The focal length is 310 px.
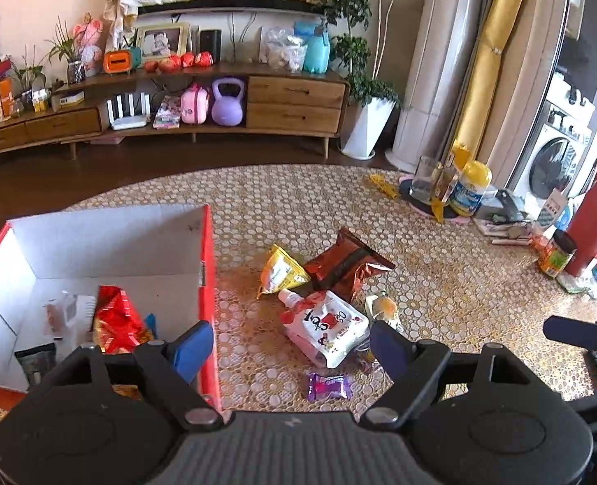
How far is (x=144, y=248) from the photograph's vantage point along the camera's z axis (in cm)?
33.7

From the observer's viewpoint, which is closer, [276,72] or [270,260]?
[270,260]

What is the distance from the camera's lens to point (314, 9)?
131.7 centimetres

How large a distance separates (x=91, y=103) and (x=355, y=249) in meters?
1.764

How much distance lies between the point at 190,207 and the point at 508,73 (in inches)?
69.09

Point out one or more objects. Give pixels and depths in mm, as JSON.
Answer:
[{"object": "red box", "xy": [207, 266], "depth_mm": 281}, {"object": "red wrapper", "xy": [117, 323], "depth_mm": 197}]

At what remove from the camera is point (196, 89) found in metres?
1.435

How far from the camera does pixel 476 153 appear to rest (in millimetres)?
1534

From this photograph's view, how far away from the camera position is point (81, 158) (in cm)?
149.9

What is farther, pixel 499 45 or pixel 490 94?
pixel 490 94

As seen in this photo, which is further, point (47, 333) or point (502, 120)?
point (502, 120)

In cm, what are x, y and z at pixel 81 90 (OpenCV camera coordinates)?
(-126.6, -91.0, 131.5)

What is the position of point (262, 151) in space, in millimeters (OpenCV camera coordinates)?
(-202, -516, 1698)

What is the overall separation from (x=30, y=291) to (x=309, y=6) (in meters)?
1.758

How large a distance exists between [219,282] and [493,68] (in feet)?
5.664

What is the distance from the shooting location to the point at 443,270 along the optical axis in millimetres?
450

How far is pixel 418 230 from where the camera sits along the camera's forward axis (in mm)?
518

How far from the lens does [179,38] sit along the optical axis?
1419 mm
